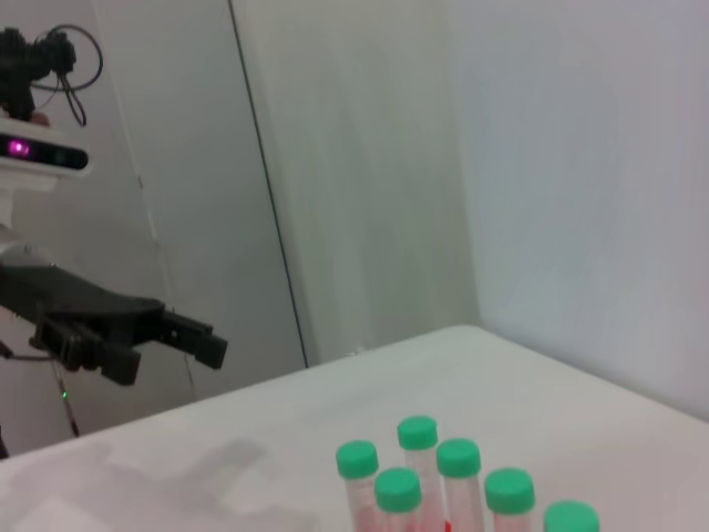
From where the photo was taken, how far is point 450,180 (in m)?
1.150

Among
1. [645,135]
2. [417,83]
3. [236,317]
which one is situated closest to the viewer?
[645,135]

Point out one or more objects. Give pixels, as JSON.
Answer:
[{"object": "caps", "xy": [418, 433]}]

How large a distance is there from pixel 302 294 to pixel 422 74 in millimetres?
1058

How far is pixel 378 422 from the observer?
65.5cm

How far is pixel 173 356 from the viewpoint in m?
2.108

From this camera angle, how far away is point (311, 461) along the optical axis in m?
0.601

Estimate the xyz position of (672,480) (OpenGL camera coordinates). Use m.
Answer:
(0.225, -0.154, -0.490)

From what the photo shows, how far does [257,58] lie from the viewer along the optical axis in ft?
6.141

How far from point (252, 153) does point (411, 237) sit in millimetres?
880

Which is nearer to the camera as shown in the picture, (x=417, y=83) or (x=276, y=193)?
(x=417, y=83)

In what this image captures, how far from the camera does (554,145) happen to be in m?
0.654

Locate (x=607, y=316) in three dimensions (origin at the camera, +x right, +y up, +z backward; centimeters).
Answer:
(23.5, -4.6, -64.5)

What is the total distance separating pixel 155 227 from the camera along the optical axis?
2.013 metres

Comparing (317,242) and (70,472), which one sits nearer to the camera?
(70,472)

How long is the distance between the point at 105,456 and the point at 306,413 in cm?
20.2

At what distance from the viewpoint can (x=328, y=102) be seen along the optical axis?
1536 mm

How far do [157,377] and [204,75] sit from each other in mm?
932
